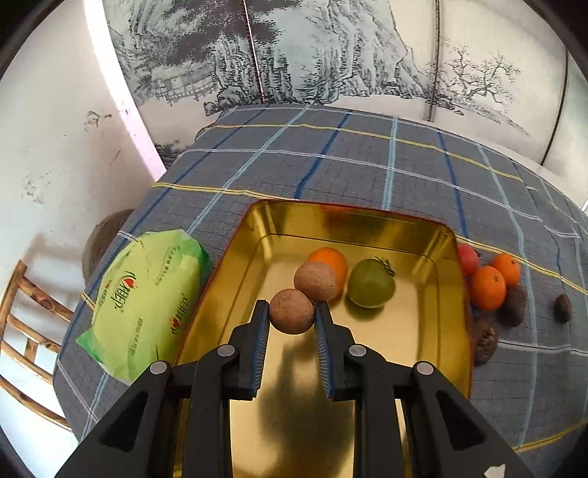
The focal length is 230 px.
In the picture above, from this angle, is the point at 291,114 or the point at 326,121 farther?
the point at 291,114

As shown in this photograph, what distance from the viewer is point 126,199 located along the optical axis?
28.46 inches

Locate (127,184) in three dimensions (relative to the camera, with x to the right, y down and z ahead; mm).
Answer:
(-670, -267, 711)

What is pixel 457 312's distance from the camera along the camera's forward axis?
12.5 centimetres

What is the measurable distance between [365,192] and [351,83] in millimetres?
446

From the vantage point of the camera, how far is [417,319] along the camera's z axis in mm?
162

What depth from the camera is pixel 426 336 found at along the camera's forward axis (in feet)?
0.496

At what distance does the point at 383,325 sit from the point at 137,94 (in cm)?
94.7

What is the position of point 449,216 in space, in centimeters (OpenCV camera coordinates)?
(18.8, -4.0, 22.2)

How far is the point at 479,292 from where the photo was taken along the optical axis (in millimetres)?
143

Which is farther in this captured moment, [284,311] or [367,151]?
[367,151]

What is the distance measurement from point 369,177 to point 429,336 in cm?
20.8

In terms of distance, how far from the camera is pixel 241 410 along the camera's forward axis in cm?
13.5

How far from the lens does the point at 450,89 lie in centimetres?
39.3

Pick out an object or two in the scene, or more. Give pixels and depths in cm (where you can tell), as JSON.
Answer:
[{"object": "painted screen", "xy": [294, 55], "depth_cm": 43.0}, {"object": "red toffee tin", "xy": [433, 323], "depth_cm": 15.4}, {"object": "green plastic packet", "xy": [147, 301], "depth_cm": 14.2}, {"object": "round brown fruit", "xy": [291, 310], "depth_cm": 10.8}, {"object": "green tomato", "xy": [371, 283], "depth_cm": 15.5}, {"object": "wooden chair", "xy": [25, 331]}]

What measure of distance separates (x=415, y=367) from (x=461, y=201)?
0.895 feet

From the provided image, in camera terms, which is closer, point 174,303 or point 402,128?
point 174,303

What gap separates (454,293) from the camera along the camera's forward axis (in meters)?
0.135
